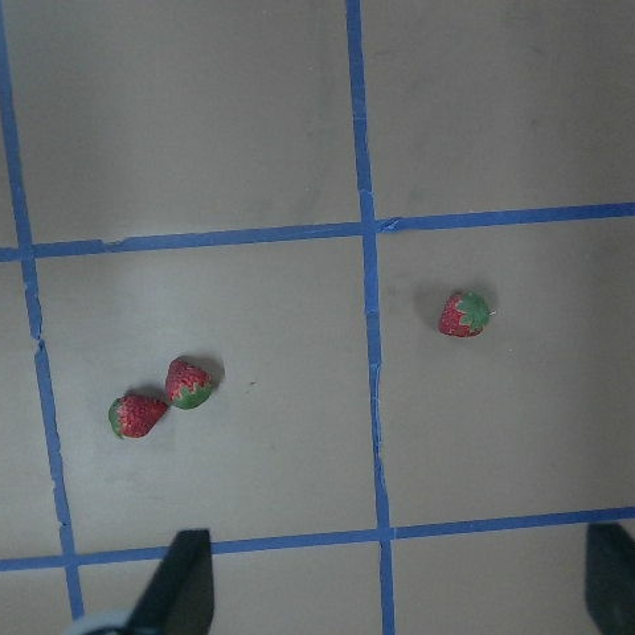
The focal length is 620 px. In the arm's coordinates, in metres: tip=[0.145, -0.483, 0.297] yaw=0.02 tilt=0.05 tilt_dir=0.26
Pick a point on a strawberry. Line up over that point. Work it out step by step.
Strawberry: at (132, 413)
Going straight down, the gripper lands at: (349, 360)
Error right in the picture ≈ -0.154 m
Error up in the picture ≈ -0.029 m
Picture right, in the arm's axes = (cos(yaw), sin(yaw)) = (cos(0.02), sin(0.02)) = (1.000, 0.020)
Picture up, in the arm's axes = (-sin(yaw), cos(yaw)) = (-0.020, 1.000)
Move = error right · picture right + error up · picture up = -0.154 · (1.000, 0.020) + (-0.029) · (-0.020, 1.000) = (-0.153, -0.032) m
Goal = tip + move = (0.145, -0.483) + (-0.153, -0.032) = (-0.008, -0.515) m
Distance to move = √((-0.153)² + (-0.032)²) = 0.156 m
Lined up to begin with (within 0.02 m)? 0.156 ≥ 0.02, so no
